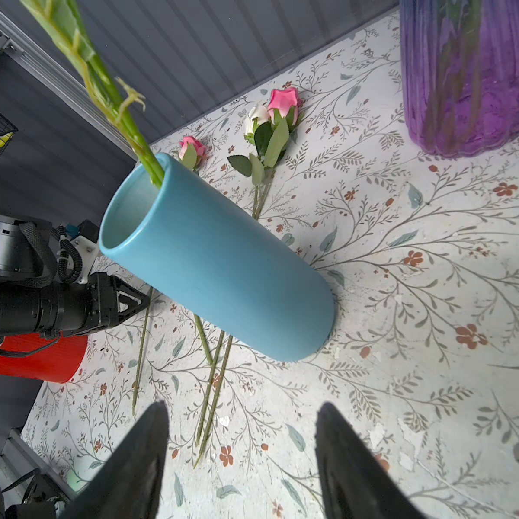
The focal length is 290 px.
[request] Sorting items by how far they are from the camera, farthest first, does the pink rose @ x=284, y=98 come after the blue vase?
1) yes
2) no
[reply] 2
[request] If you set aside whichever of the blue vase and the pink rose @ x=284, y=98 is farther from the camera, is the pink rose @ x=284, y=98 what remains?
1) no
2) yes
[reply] 1
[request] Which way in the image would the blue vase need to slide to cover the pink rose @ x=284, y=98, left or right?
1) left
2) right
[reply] 2
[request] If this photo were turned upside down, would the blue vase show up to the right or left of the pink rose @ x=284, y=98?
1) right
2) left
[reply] 1
